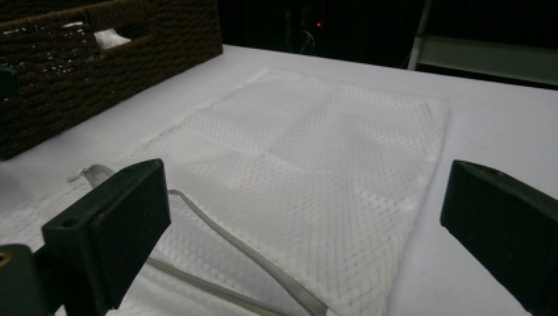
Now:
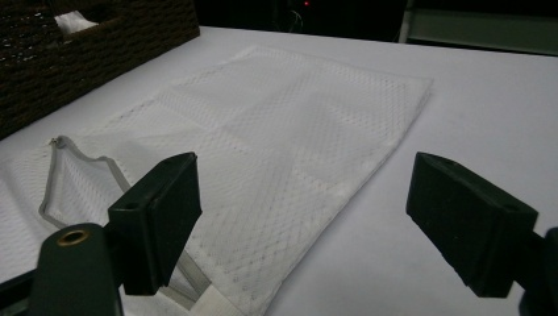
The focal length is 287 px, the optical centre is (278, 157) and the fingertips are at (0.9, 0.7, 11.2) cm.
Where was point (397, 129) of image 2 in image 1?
[435, 146]
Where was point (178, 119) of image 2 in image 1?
[213, 143]
